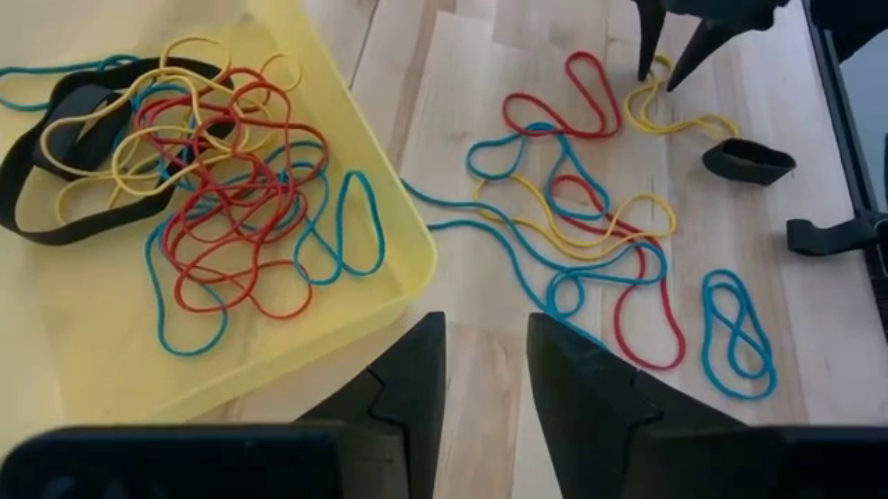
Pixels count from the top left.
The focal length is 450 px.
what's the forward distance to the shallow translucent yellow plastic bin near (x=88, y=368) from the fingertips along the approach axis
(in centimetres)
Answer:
approximately 8.2 centimetres
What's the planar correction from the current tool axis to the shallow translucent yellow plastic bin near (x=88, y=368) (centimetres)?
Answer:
left: 18.1 centimetres; down: 6.7 centimetres
